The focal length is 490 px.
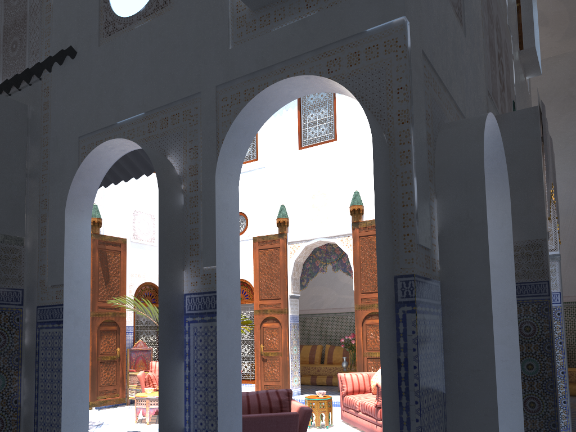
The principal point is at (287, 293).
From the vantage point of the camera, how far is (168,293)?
6.84 ft

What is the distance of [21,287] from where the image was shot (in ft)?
9.27

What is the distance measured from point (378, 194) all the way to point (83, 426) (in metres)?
1.83

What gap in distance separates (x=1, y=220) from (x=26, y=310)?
0.52m

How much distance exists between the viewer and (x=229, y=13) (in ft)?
6.95

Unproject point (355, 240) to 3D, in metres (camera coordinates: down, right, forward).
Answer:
(-0.73, 0.92, 6.74)

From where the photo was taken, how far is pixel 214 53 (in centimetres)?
214

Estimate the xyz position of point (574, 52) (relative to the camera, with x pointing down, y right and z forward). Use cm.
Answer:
(-371, 440, 757)

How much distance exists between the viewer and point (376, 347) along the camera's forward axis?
256 inches

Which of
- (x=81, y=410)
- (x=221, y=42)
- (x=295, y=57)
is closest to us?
(x=295, y=57)

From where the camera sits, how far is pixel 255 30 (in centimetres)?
204

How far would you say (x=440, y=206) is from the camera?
1.89 metres

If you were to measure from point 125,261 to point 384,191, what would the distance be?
21.4 ft

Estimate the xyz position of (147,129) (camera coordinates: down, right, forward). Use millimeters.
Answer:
(-784, -670, 2352)

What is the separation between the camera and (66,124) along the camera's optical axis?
106 inches

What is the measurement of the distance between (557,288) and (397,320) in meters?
2.88

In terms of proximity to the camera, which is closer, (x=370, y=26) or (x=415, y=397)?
(x=415, y=397)

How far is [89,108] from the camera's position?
2595 mm

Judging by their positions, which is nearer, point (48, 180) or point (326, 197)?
point (48, 180)

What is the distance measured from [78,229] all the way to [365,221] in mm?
4743

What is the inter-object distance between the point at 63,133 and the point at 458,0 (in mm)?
2198

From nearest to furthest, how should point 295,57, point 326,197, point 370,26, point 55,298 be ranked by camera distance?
point 370,26
point 295,57
point 55,298
point 326,197

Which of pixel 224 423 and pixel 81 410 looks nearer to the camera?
pixel 224 423
